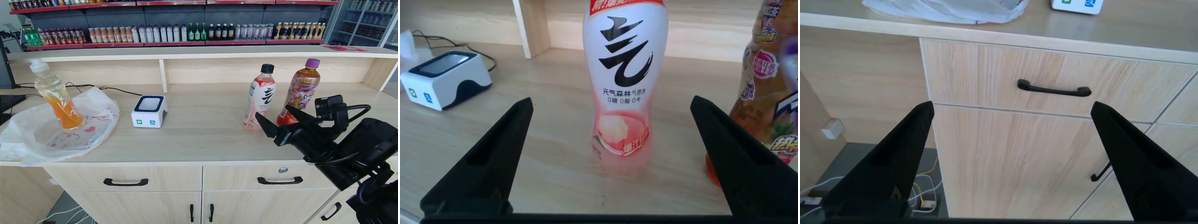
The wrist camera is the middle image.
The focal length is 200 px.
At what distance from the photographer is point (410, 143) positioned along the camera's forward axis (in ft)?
0.936

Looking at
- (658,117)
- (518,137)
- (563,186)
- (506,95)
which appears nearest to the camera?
(518,137)

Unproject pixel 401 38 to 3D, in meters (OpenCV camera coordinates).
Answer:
(-0.465, -0.183, 0.471)

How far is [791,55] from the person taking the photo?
0.382 feet

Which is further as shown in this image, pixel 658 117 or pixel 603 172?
pixel 658 117

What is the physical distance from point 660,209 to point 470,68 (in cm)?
38.4

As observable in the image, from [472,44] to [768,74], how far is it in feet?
2.697

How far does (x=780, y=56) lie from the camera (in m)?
0.120

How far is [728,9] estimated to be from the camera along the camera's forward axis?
1.315 feet

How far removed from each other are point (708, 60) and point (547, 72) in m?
0.372

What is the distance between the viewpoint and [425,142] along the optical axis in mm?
285

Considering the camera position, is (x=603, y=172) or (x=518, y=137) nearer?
(x=518, y=137)

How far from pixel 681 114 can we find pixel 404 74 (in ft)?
1.552

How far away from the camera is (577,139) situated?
0.919 ft

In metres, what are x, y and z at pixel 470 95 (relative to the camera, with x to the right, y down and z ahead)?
(-0.242, -0.036, 0.380)

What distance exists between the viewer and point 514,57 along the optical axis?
557 millimetres

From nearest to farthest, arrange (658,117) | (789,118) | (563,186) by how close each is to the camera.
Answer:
(789,118) < (563,186) < (658,117)

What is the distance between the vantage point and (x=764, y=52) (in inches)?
4.99

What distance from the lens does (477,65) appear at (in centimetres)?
37.8

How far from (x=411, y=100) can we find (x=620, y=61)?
427 millimetres

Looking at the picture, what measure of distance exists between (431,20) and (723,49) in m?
0.975

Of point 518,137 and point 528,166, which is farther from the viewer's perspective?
point 528,166

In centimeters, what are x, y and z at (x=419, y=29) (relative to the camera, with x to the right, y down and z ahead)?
(-72.6, -35.0, 80.5)
